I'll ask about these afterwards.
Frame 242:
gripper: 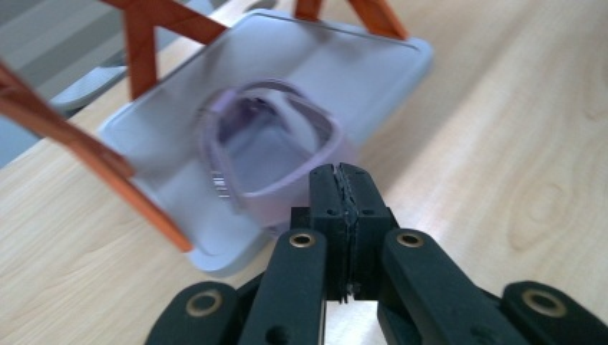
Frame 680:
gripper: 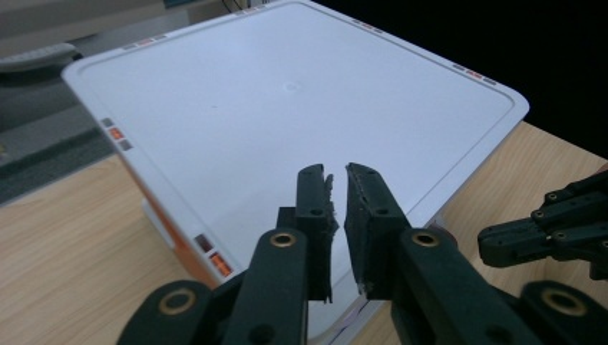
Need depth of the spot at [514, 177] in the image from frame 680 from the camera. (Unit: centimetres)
~41.1 centimetres.
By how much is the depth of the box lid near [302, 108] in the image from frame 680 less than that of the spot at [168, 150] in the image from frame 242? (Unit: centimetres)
6.4 centimetres.
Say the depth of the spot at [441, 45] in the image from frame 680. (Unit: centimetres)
~83.3 centimetres.
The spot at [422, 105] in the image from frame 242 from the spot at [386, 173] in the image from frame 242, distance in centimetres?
~6.4 centimetres.
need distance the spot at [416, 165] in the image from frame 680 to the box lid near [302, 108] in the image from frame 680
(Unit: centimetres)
~8.3 centimetres.
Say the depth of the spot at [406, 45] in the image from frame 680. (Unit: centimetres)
~27.7 centimetres.
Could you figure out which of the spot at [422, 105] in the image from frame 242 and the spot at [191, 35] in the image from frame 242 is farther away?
The spot at [191, 35] in the image from frame 242.
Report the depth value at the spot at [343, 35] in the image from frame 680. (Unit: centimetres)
~28.6 centimetres.
